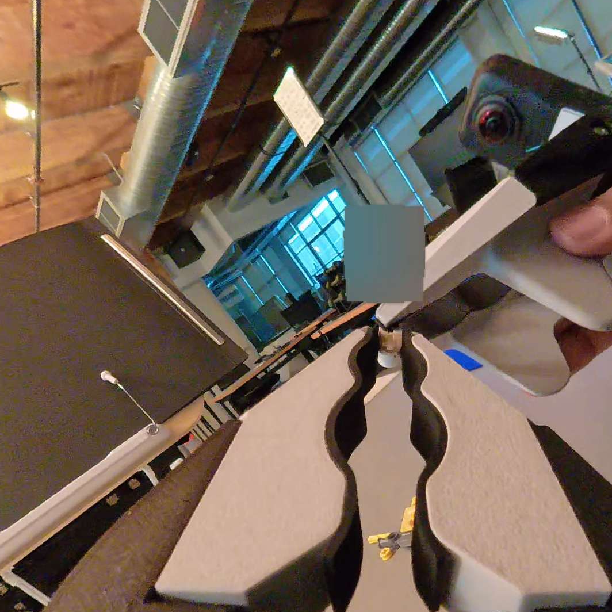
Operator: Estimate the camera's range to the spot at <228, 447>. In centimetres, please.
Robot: 9.0 centimetres
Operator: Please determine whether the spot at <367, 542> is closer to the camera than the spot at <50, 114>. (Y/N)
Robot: Y
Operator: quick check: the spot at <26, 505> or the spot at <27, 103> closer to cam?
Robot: the spot at <26, 505>
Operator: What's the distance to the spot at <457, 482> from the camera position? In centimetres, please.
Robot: 7.4 centimetres
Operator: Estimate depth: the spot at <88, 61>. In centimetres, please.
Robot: 385.3 centimetres
